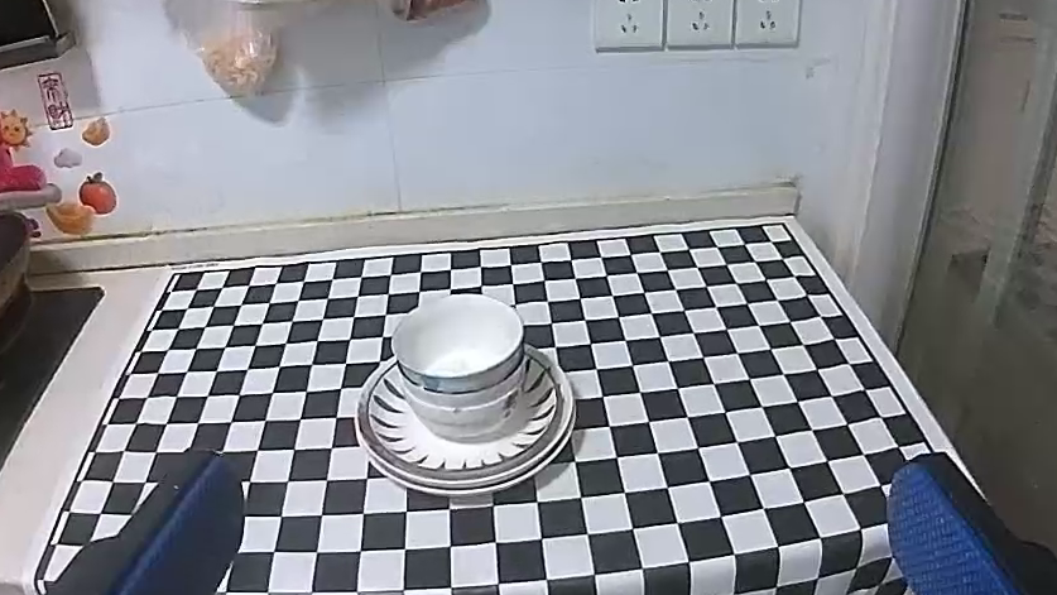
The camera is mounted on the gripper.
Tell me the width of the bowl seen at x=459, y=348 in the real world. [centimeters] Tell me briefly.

About 11.5cm, judging by the image.

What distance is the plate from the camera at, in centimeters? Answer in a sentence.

It's 65.8cm away.

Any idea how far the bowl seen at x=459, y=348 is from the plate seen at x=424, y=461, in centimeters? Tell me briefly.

Roughly 10.6cm.

